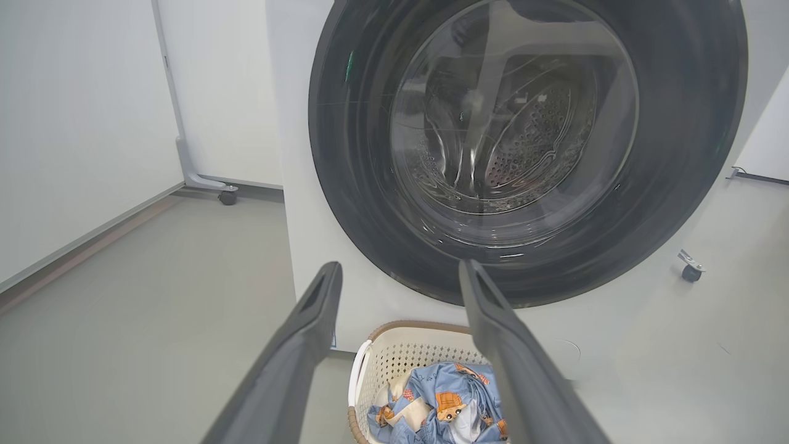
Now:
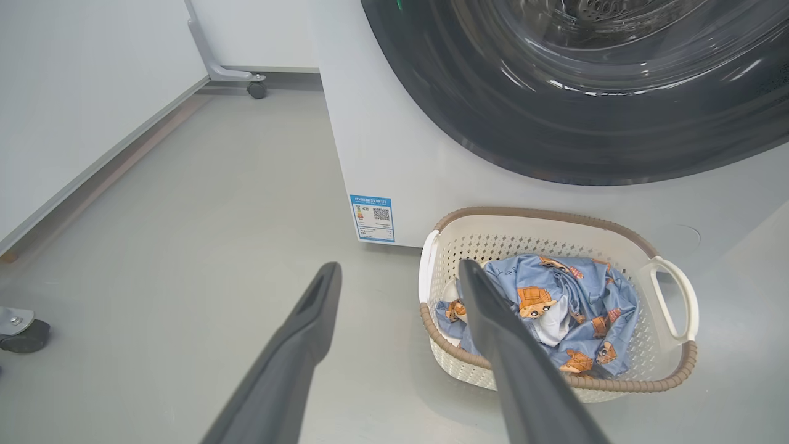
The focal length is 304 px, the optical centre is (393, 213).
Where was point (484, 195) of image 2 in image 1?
[411, 310]
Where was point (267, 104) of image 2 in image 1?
[235, 210]
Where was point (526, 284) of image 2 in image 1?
[442, 389]
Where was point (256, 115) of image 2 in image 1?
[224, 219]
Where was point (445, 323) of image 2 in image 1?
[375, 427]
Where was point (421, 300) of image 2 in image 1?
[350, 403]
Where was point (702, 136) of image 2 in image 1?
[547, 276]
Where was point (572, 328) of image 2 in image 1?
[483, 430]
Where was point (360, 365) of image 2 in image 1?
out of view
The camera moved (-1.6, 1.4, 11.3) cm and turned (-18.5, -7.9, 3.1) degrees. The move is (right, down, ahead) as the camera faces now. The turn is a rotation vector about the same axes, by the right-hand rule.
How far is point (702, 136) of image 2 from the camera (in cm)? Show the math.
Match in image 1: (547, 276)
Lens distortion: too large to triangulate
Depth: about 25.4 cm
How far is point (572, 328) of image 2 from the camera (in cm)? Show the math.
Match in image 1: (483, 430)
Lens distortion: small
Corrected for the turn = (483, 430) rotated by (18.5, 7.9, -3.1) degrees = (521, 307)
Disparity in x = 521 - 572 = -51 px
Pixels from centre = 521 - 393 = 128 px
Depth = (focal length * move right - pixels from centre * move ahead) / disparity = (304 * (-1.6) - 128 * 11.3) / (-51) = (-486.4 - 1446.4) / (-51) = -1932.8 / (-51) = 37.9 cm
